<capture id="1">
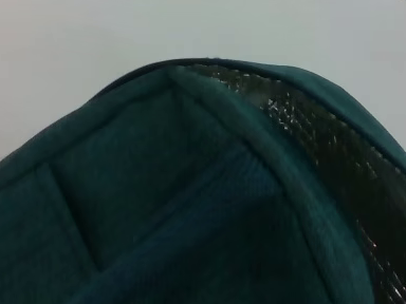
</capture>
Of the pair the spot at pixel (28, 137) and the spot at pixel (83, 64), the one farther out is the spot at pixel (83, 64).
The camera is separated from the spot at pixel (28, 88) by 0.40 m.
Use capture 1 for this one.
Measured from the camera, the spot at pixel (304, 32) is 0.65 m away.
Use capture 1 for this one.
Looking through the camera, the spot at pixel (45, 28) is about 0.43 m away.
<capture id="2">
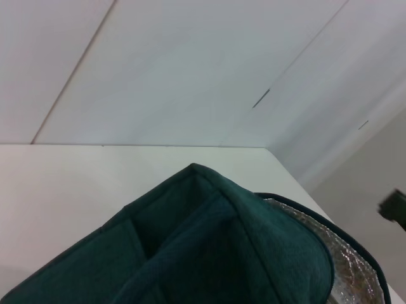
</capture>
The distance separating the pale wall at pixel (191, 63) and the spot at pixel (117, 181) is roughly 0.17 m.
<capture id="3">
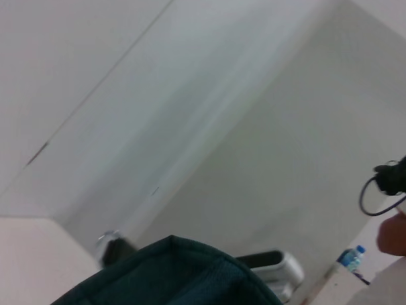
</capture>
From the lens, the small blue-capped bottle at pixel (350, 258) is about 1.68 m away.
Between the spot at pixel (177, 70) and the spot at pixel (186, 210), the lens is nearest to the spot at pixel (177, 70).
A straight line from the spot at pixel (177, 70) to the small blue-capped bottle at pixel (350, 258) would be 1.25 m long.
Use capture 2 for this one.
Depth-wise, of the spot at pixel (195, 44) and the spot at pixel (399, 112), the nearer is the spot at pixel (195, 44).
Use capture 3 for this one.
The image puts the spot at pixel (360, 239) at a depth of 1.76 m.
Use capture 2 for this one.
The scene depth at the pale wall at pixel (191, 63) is 0.48 m.
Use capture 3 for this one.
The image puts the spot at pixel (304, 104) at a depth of 1.75 m.
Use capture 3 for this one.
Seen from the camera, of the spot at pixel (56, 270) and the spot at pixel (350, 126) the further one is the spot at pixel (350, 126).
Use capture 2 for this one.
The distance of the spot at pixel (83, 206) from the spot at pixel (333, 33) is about 0.49 m.
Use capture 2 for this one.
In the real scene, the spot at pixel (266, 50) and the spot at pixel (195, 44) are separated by 0.15 m, point to point.
